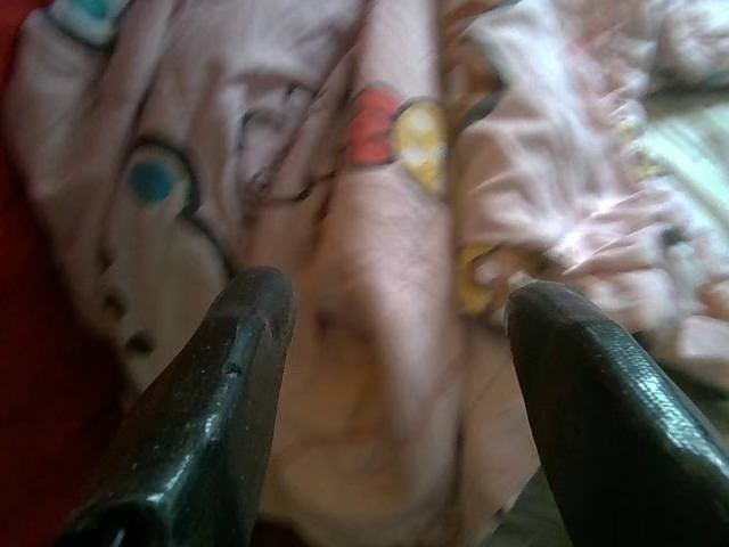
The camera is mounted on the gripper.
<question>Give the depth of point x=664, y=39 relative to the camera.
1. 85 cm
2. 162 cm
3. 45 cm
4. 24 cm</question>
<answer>3.</answer>
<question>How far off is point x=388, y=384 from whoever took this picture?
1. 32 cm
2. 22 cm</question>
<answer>2.</answer>
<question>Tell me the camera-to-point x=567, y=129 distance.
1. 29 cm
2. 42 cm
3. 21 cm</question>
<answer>1.</answer>
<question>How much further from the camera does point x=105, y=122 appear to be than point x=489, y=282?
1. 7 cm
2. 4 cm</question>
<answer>2.</answer>
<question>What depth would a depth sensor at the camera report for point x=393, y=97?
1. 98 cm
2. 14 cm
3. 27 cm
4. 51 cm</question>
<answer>3.</answer>
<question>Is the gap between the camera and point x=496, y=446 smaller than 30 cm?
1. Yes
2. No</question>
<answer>1.</answer>
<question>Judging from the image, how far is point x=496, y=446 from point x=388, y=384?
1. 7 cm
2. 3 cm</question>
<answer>1.</answer>
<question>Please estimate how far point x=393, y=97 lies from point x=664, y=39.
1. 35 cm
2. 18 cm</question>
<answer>1.</answer>
